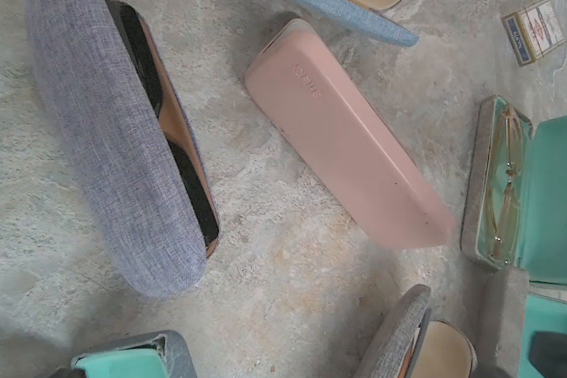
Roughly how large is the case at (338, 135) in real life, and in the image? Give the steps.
Actual size ≈ 17.3 cm
Edges: (268, 45), (424, 246)
Size in pixels = √((424 - 268)² + (246 - 45)²) = 254 px
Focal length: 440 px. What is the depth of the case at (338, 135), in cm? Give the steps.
Depth = focal length · actual size / size in pixels = 440 · 17.3 / 254 = 30.0 cm
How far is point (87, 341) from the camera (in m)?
0.238
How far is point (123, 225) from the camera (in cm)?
20.7
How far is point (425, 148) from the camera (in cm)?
39.5
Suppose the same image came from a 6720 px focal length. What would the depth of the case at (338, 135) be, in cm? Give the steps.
Depth = focal length · actual size / size in pixels = 6720 · 17.3 / 254 = 457.7 cm
